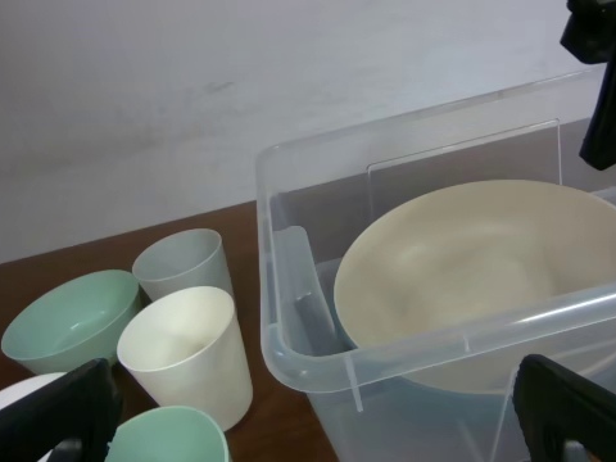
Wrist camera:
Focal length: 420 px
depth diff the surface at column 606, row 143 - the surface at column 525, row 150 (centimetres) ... -13.6
